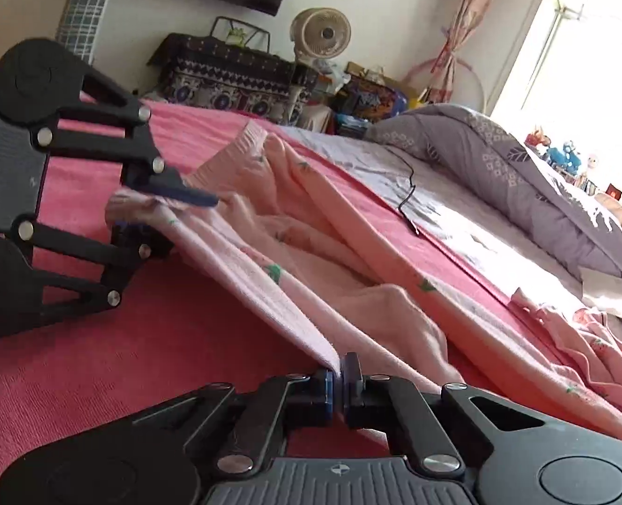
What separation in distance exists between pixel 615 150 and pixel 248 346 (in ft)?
10.570

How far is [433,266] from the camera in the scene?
15.24 inches

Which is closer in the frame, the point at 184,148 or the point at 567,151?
the point at 184,148

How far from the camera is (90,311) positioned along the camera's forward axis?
13.4cm

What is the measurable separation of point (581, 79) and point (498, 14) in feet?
3.294

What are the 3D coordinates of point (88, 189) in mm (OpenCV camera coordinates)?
(-185, -55, 245)

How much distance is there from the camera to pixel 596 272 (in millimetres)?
634

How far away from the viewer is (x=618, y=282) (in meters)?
0.589

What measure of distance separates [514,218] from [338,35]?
1.140 metres

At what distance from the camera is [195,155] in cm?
39.7

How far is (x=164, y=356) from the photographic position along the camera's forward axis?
15.4 centimetres

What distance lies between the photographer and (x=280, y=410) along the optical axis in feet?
0.251

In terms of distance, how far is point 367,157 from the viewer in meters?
0.792

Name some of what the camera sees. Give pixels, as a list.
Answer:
- pink pyjama trousers (313, 255)

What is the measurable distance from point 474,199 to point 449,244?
480 mm

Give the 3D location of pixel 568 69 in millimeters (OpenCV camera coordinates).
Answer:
(2200, -1693, 2153)

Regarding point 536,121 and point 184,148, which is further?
point 536,121

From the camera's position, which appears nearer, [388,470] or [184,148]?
[388,470]
